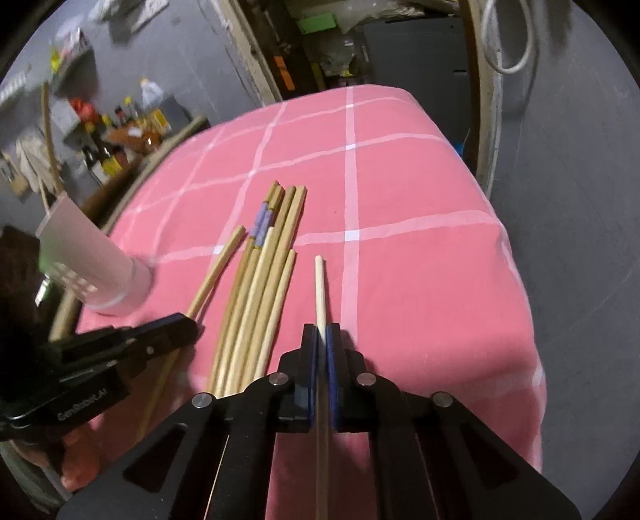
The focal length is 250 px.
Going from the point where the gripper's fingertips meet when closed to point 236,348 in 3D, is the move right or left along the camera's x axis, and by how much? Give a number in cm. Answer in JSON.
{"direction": "left", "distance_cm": 4.8}

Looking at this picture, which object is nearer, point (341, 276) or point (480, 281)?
point (480, 281)

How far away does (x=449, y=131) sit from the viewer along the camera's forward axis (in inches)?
36.73

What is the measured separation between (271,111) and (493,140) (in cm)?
75.2

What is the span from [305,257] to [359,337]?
0.214 ft

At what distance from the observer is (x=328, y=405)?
0.103 m

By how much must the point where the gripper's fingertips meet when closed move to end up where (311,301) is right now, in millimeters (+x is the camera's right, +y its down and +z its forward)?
(-5, -17, 11)

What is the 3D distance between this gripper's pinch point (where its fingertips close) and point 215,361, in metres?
0.064

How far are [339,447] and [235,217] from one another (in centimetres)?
19.3

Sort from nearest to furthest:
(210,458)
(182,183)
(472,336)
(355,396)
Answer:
1. (210,458)
2. (355,396)
3. (472,336)
4. (182,183)

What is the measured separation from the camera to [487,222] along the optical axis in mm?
130

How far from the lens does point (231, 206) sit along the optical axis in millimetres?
220

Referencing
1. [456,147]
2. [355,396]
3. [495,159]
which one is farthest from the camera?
[456,147]

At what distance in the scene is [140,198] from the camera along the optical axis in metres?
0.323

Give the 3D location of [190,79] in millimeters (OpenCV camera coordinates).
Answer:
(-412, -606, 540)

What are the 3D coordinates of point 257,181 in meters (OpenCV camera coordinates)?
(-0.059, -0.085, 0.229)

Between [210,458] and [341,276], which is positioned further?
[341,276]

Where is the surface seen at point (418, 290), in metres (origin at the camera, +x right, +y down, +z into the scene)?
(0.053, 0.012, 0.123)

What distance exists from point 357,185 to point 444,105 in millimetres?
1082

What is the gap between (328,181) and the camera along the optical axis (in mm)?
194

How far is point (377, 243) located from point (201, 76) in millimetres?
813

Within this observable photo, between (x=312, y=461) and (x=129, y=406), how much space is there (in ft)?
0.518

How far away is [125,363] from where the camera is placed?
89 mm

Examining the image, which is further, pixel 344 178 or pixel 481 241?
pixel 344 178

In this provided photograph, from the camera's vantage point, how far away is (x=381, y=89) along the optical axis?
11.36 inches

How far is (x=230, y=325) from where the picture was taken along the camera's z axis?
0.141m

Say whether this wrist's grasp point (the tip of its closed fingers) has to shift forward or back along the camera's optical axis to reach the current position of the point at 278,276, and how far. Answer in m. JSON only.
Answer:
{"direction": "forward", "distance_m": 0.025}
